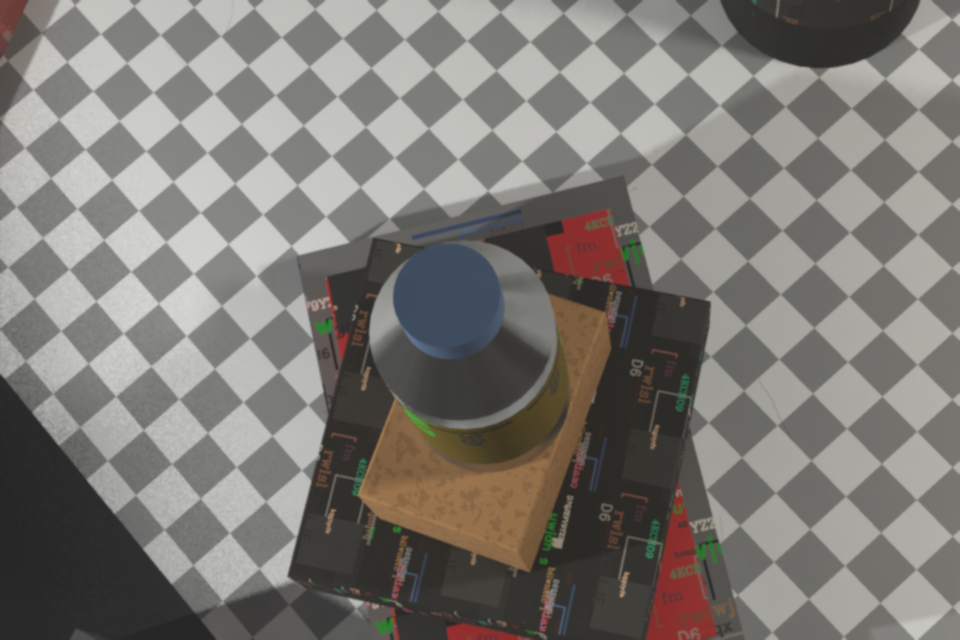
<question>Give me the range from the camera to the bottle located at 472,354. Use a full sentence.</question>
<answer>The bottle located at 472,354 sits 50.6 centimetres from the camera.</answer>
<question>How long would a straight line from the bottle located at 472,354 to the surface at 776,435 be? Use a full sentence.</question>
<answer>The real-world distance between the bottle located at 472,354 and the surface at 776,435 is approximately 24.4 centimetres.</answer>
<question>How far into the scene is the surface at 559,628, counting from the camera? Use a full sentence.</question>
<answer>The surface at 559,628 sits 63.5 centimetres from the camera.</answer>
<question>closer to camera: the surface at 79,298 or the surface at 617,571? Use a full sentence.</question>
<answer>Comparing the surface at 79,298 with the surface at 617,571, the nearer to the camera is the surface at 617,571.</answer>
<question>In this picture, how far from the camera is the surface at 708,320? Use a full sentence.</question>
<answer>The depth of the surface at 708,320 is 67.2 centimetres.</answer>
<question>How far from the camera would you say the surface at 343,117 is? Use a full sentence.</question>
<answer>The distance between the lens and the surface at 343,117 is 77.3 centimetres.</answer>
